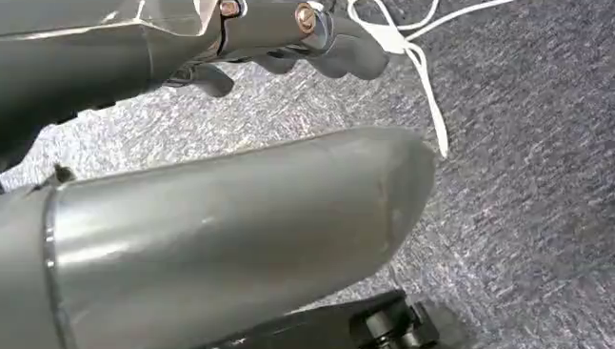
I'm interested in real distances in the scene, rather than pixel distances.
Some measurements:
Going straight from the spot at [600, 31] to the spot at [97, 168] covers 99 centimeters.
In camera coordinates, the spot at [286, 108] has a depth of 78 centimeters.
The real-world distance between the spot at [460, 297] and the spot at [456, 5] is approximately 45 centimeters.
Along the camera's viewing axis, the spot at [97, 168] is 95 centimeters out.
